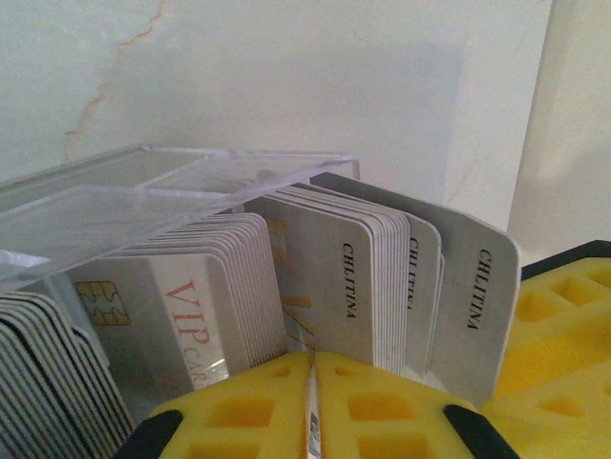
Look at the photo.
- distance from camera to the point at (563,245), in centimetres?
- 53.1 centimetres
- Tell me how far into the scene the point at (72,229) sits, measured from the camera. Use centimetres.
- 6.7 centimetres
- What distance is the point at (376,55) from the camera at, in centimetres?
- 19.4 centimetres
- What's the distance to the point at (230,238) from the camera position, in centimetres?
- 7.0 centimetres
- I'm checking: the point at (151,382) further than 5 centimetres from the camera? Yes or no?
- yes
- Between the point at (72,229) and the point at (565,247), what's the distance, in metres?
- 0.622 metres
